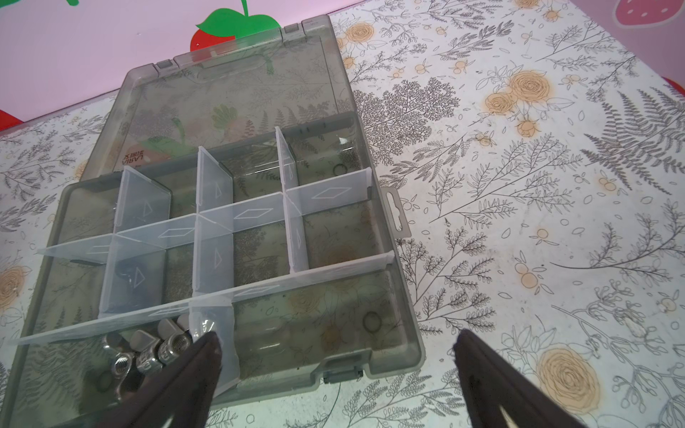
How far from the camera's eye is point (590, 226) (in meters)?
0.208

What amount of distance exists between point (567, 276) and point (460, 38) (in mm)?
280

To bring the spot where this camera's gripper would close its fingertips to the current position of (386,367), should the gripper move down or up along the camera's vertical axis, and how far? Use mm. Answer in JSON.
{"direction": "down", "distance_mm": 45}

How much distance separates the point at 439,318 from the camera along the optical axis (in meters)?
0.198

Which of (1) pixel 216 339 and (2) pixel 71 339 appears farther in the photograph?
(2) pixel 71 339

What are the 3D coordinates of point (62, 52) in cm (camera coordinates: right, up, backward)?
(-37.9, 20.1, -32.9)

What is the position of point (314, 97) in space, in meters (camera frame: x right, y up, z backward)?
(-0.031, 0.130, -0.302)

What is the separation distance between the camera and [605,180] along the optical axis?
0.220 meters

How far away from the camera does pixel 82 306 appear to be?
0.793 ft

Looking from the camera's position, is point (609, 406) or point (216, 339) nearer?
point (216, 339)

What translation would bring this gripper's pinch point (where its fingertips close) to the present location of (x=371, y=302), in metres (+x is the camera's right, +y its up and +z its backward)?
(0.029, -0.026, -0.113)

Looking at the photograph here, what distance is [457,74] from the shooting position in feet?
0.941

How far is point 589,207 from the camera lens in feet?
0.701

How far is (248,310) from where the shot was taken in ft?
0.716

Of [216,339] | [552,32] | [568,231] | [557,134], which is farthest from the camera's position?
[552,32]

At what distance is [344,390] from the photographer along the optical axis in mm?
189

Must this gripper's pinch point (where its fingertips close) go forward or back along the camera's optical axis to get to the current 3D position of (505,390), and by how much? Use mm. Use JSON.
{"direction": "back", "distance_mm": 27}

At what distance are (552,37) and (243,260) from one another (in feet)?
1.409

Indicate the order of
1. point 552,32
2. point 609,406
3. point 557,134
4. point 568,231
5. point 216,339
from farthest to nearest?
point 552,32
point 557,134
point 568,231
point 609,406
point 216,339

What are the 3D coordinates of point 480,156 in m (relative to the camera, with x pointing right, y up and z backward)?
(0.145, 0.050, -0.245)

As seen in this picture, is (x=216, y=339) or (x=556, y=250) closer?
(x=216, y=339)

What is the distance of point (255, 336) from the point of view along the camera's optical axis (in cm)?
21.0

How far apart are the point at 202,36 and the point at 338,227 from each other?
0.357m

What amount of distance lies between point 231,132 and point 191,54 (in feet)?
0.512

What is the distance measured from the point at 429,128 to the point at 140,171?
0.299 m

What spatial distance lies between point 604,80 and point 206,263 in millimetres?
432

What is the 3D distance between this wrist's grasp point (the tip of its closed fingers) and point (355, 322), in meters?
0.117
